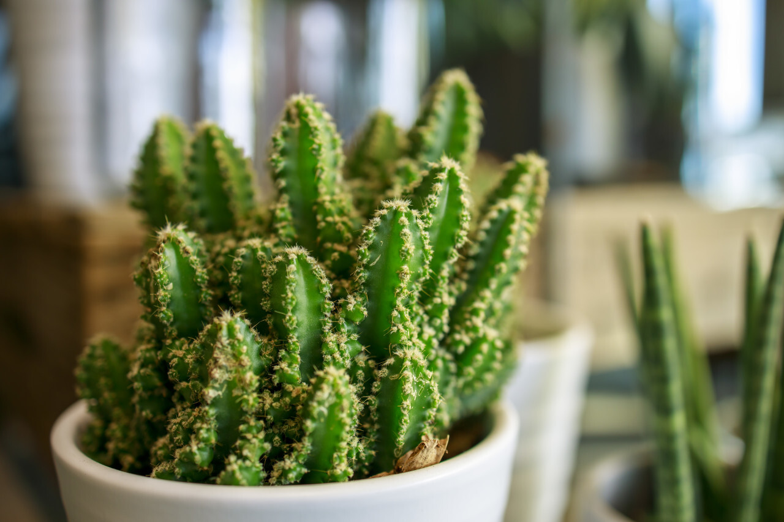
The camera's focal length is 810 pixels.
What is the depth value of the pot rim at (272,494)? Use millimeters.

188

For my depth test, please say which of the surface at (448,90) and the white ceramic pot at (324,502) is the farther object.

surface at (448,90)

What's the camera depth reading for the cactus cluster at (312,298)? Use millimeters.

211

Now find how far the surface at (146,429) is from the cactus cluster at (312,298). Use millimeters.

65

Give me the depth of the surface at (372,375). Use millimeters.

217

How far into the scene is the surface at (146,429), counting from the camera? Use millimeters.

230

